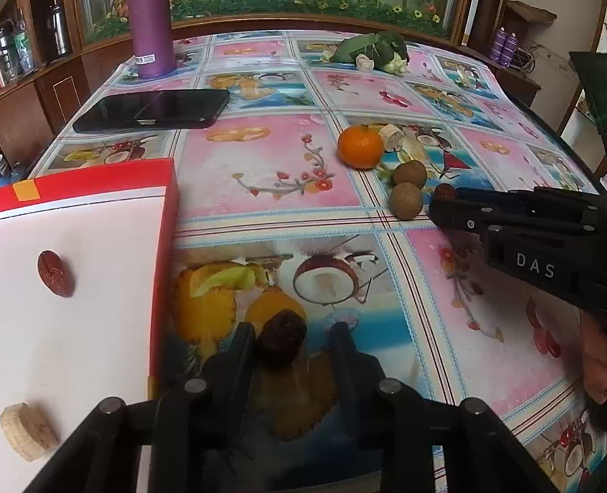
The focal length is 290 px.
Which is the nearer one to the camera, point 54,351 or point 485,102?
point 54,351

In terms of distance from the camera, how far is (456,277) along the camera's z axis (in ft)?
0.516

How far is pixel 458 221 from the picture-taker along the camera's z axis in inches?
6.26

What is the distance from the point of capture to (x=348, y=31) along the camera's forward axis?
94.1cm

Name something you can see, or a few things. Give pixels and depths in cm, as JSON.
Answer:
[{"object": "red tray", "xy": [164, 233], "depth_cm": 12.7}, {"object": "dark dried date", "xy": [280, 338], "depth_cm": 11.4}, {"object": "bench", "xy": [277, 176], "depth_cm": 19.8}]

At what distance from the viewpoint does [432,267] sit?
16.0 cm

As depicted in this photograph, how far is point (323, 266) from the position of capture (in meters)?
0.154

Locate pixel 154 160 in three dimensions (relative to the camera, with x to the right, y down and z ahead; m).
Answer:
(-0.088, -0.052, 0.150)

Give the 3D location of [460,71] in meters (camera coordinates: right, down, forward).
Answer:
(0.334, -0.370, 0.463)

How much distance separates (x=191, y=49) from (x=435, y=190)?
0.481 m

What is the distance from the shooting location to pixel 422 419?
0.061 m

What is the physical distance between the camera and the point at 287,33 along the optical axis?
0.438 m

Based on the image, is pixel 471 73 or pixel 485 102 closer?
pixel 485 102

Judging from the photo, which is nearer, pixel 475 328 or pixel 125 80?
pixel 475 328

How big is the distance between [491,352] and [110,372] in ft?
0.631

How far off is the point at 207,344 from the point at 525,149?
444mm

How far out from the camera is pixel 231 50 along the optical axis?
40.4cm

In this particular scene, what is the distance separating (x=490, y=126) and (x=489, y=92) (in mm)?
237
